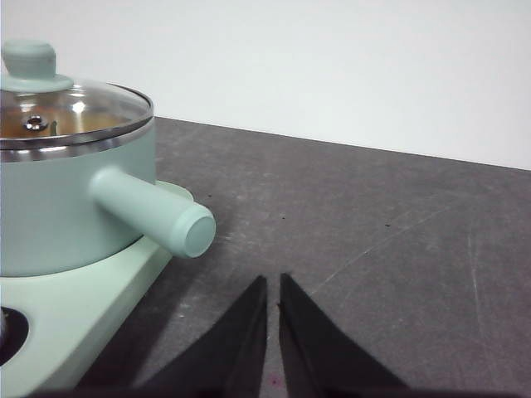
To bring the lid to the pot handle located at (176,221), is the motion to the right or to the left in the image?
Right
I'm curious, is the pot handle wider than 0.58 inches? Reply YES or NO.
YES
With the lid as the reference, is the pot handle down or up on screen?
Down
